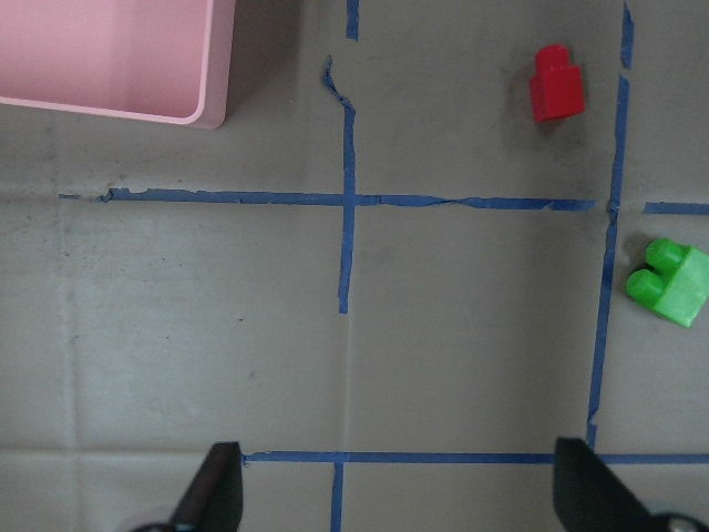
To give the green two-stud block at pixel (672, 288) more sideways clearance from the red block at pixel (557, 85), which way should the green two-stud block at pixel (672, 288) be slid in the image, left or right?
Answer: right
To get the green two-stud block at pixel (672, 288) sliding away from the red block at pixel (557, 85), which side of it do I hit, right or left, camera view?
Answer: left
